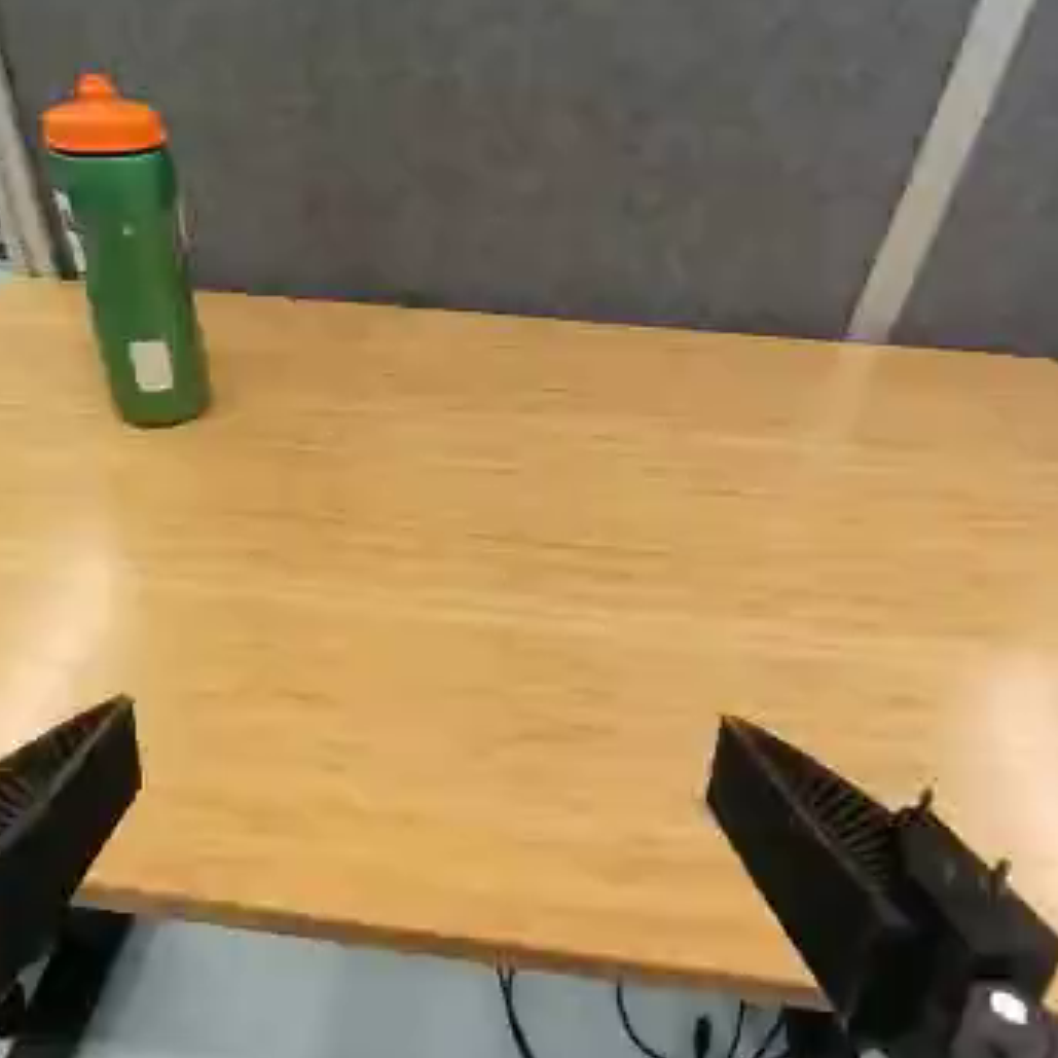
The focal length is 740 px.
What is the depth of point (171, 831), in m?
0.318
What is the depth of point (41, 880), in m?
0.138
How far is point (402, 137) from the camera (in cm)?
66.8
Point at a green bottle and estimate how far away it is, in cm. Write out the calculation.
Pixel: (109, 161)
Opposite edges: (75, 261), (184, 237)
Apparent size = √((184 − 75)² + (261 − 237)²) = 112 px
True size ≈ 7.2 cm
Distance = focal length × true size ÷ apparent size = 740 × 7.2 ÷ 112 = 47.6 cm
